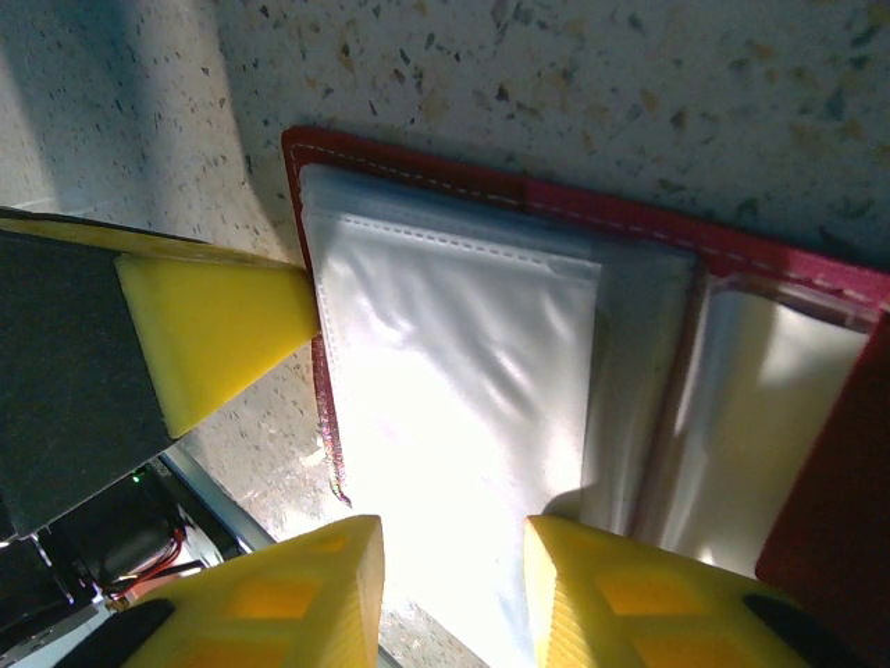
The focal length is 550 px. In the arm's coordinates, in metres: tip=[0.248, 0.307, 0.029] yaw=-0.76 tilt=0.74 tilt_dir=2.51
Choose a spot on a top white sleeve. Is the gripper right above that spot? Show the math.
Top white sleeve: at (459, 376)
Where the gripper would land: (491, 508)
Gap right in the picture ≈ -0.006 m
Gap up in the picture ≈ 0.027 m
Picture right, in the arm's axes = (cos(yaw), sin(yaw)) = (cos(-0.76), sin(-0.76)) = (0.725, -0.689)
Picture up, in the arm's axes = (-sin(yaw), cos(yaw)) = (0.689, 0.725)
Move = gap right × picture right + gap up × picture up = -0.006 × (0.725, -0.689) + 0.027 × (0.689, 0.725) = (0.014, 0.024) m
Target = tip + move = (0.248, 0.307) + (0.014, 0.024) = (0.262, 0.331) m
Distance to move = √(0.014² + 0.024²) = 0.028 m
Lined up (within 0.02 m)? 0.028 ≥ 0.02, so no
